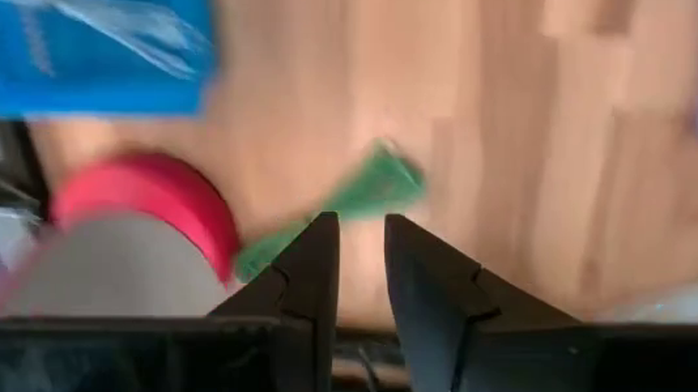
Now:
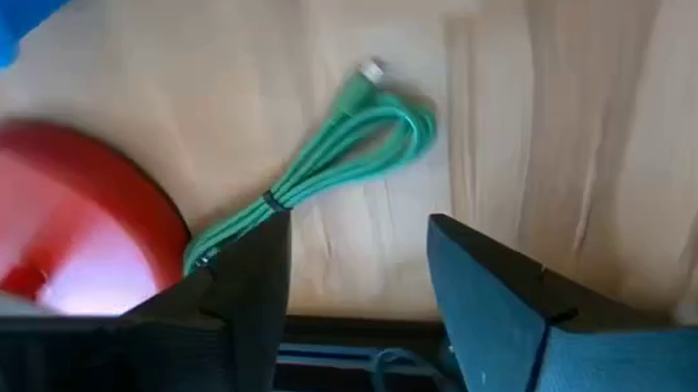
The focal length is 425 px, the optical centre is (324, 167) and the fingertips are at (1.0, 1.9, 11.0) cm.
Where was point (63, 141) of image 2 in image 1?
[175, 166]
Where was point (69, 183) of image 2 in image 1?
[176, 195]
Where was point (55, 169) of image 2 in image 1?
[169, 184]
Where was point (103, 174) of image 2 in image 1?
[199, 192]
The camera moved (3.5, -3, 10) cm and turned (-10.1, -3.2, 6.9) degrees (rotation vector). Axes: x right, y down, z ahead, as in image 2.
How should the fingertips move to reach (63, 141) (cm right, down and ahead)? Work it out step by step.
Same point in image 1: (175, 166)
Lens distortion: small
With the camera's turn undone = (175, 166) rotated by (10.1, 3.2, -6.9) degrees = (196, 108)
Shift in x = 196 − 63 = 133 px
Pixels from centre = 196 − 324 = -128 px
Depth = (focal length × move right − pixels from centre × move ahead) ÷ shift = (425 × 3.5 − (-128) × 10) ÷ 133 = (1487.5 − (-1280)) ÷ 133 = 2767.5 ÷ 133 = 20.8 cm
Right of the camera = (x − centre x) × depth ÷ focal length = (63 − 324) × 20.8 ÷ 425 = -12.8 cm
Down from the camera = (y − centre y) × depth ÷ focal length = (141 − 167) × 20.8 ÷ 425 = -1.3 cm
Offset = (right, down, depth) − fingertips = (-12.8, -1.3, 20.8) − (1.0, 1.9, 11.0) = (-13.8, -3.2, 9.8) cm
Between the fingers? no
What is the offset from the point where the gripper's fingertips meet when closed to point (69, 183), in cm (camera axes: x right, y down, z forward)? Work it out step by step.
Same point in image 1: (176, 195)
Lens distortion: small
With the camera's turn undone = (176, 195) rotated by (10.1, 3.2, -6.9) degrees = (202, 136)
Shift in x = 202 − 69 = 133 px
Pixels from centre = 202 − 324 = -122 px
Depth = (focal length × move right − pixels from centre × move ahead) ÷ shift = (425 × 3.5 − (-122) × 10) ÷ 133 = (1487.5 − (-1220)) ÷ 133 = 2707.5 ÷ 133 = 20.4 cm
Right of the camera = (x − centre x) × depth ÷ focal length = (69 − 324) × 20.4 ÷ 425 = -12.2 cm
Down from the camera = (y − centre y) × depth ÷ focal length = (183 − 167) × 20.4 ÷ 425 = 0.8 cm
Offset = (right, down, depth) − fingertips = (-12.2, 0.8, 20.4) − (1.0, 1.9, 11.0) = (-13.2, -1.1, 9.4) cm
Between the fingers? no
